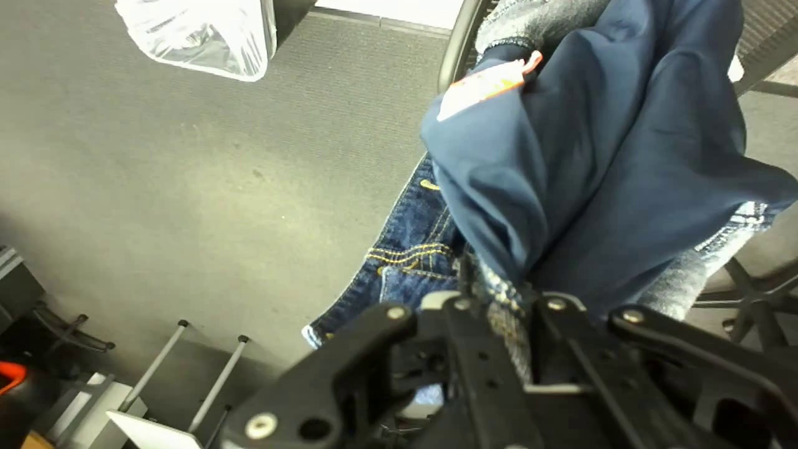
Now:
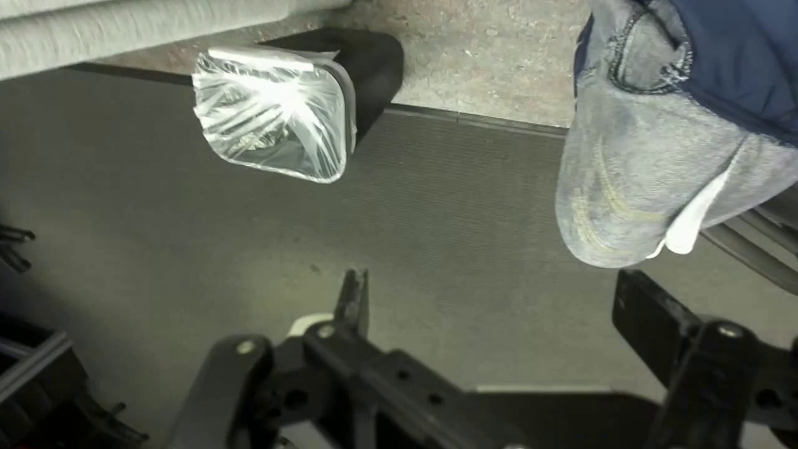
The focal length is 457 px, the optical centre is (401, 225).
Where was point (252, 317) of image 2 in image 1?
[201, 224]
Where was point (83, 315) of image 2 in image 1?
[30, 230]
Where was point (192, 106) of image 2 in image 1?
[114, 3]
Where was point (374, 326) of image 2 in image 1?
[317, 227]
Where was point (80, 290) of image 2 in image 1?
[23, 205]
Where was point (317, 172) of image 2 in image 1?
[241, 70]
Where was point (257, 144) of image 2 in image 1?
[183, 44]
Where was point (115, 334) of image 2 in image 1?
[66, 248]
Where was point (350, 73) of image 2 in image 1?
out of view
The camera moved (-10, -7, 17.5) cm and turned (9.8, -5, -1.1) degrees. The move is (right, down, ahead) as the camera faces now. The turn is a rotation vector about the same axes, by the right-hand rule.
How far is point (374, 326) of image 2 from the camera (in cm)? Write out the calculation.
In image 1: (317, 227)
Lens distortion: small
Without the rotation = (317, 227) rotated by (-9.8, 5, 1.1) degrees = (356, 304)
Parallax in y = 304 - 326 = -22 px
Pixels from centre = 304 - 225 = 79 px
Depth = (focal length * move down - pixels from centre * move ahead) / parallax = (457 * (-7) - 79 * 17.5) / (-22) = (-3199 - 1382.5) / (-22) = -4581.5 / (-22) = 208.2 cm
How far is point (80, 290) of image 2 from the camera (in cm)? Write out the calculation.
In image 1: (23, 205)
Lens distortion: small
Without the rotation = (23, 205) rotated by (-9.8, 5, 1.1) degrees = (84, 276)
Parallax in y = 276 - 290 = -14 px
Pixels from centre = 276 - 225 = 51 px
Depth = (focal length * move down - pixels from centre * move ahead) / parallax = (457 * (-7) - 51 * 17.5) / (-14) = (-3199 - 892.5) / (-14) = -4091.5 / (-14) = 292.2 cm
